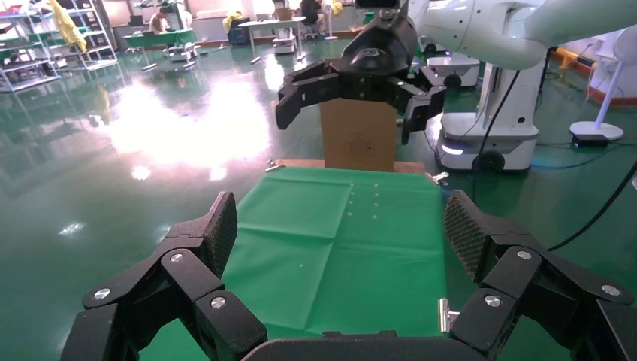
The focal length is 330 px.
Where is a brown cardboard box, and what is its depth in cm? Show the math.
Location: (357, 120)
Opposite edges: (322, 132), (393, 136)
Size in pixels = √((393 - 322)² + (136 - 132)²) = 71 px
Actual size ≈ 42.2 cm
Distance from the camera = focal length · actual size / size in pixels = 330 · 42.2 / 71 = 196.1 cm
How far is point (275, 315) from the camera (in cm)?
67.8
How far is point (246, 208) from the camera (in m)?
1.01
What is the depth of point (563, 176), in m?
2.31
